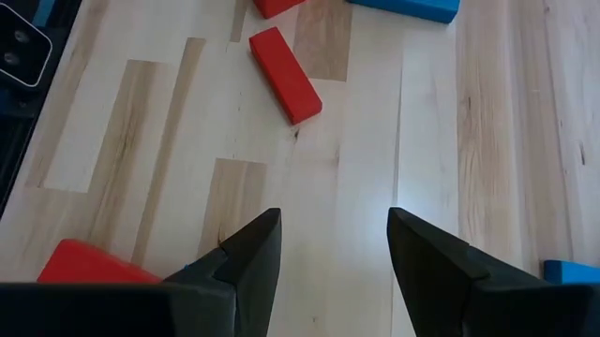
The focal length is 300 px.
(1) Give the depth of the blue block seen at column 563, row 272 relative to the camera.
Solution: Maybe 18.9 cm.
(2) Does the width of the red block seen at column 298, row 98 exceed 5 cm?
Solution: no
(3) How far is it from the red block seen at column 298, row 98 over to the blue block seen at column 563, row 272?
Solution: 20.6 cm
(4) camera to the red block seen at column 298, row 98 distance pls
Solution: Somewhere near 21.9 cm.
